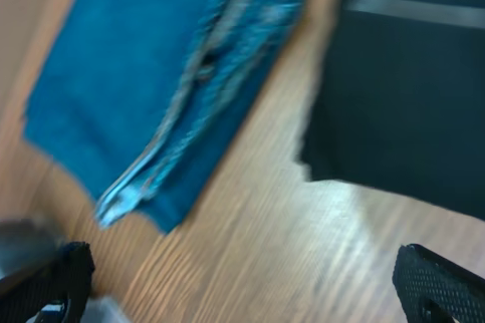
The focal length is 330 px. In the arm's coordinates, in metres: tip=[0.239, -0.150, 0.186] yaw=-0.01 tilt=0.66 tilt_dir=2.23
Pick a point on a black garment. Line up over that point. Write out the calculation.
Black garment: pixel (437, 103)
Where the gripper would land: (348, 198)
Offset right in the image ≈ 0.065 m
Offset up in the image ≈ 0.070 m
Image right, in the arm's axes = (cos(yaw), sin(yaw)) = (cos(-0.01), sin(-0.01)) = (1.000, -0.010)
Image up, in the arm's axes = (-sin(yaw), cos(yaw)) = (0.010, 1.000)
Move = offset right · image right + offset up · image up = 0.065 · (1.000, -0.010) + 0.070 · (0.010, 1.000) = (0.066, 0.069) m
Target = tip + move = (0.239, -0.150) + (0.066, 0.069) = (0.305, -0.081) m
Length of the move = √(0.066² + 0.069²) = 0.095 m
Lined up before the move (within 0.02 m)? 0.095 ≥ 0.02, so no
